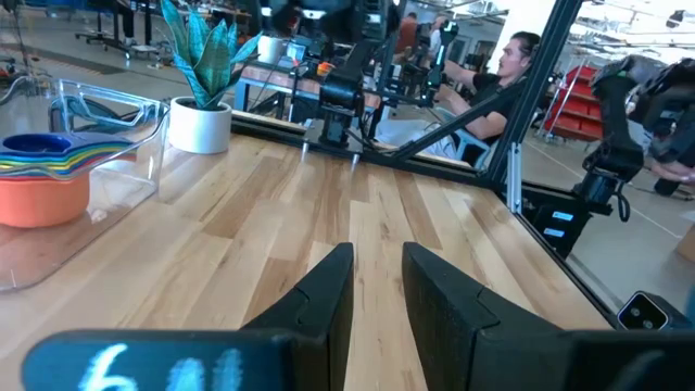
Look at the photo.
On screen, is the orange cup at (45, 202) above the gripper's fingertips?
yes

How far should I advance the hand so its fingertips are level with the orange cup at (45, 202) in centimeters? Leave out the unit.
20.8

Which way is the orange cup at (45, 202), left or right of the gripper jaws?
left

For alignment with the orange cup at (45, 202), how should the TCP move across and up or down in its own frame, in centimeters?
left by 29.7, down by 6.0

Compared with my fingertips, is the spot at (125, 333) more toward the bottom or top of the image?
bottom

